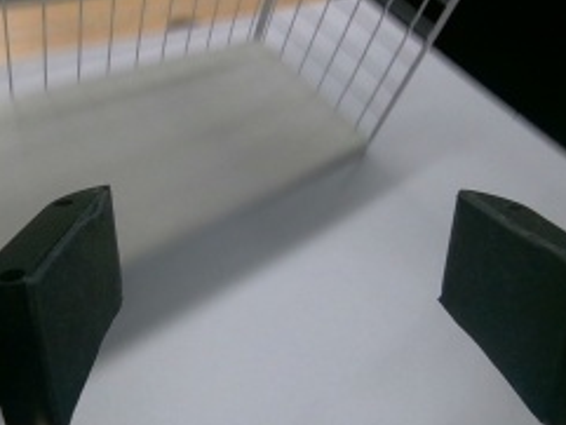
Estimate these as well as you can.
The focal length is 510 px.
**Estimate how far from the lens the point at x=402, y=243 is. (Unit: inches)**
15.7 in

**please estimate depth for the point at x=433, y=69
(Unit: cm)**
60.6 cm

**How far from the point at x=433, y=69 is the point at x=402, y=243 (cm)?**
29.1 cm

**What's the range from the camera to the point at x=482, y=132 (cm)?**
54.7 cm

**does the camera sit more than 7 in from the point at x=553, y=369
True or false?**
false

